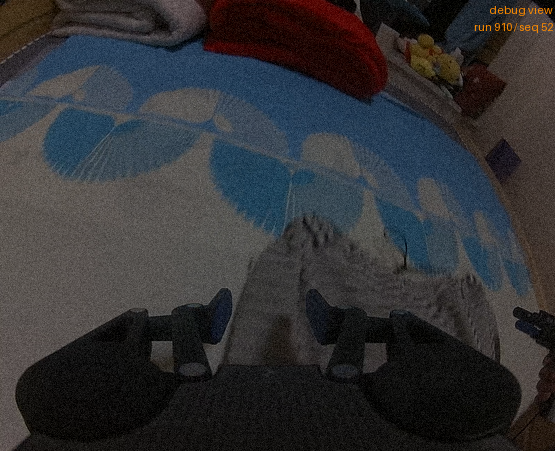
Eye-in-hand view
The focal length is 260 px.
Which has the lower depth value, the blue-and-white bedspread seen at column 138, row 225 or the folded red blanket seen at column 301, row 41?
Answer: blue-and-white bedspread
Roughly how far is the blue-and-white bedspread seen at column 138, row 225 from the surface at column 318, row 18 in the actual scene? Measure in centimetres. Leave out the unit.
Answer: 64.5
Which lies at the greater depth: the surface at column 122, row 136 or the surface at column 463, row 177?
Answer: surface at column 463, row 177
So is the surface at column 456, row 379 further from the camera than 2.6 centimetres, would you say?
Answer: Yep.
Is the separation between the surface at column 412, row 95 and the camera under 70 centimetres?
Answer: Nope.
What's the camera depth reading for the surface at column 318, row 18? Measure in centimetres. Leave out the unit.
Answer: 48.8
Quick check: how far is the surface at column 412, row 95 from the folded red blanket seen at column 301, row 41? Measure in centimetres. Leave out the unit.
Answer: 89.9
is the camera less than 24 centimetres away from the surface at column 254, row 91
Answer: Nope.
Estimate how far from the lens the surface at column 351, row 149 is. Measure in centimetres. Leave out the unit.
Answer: 52.3
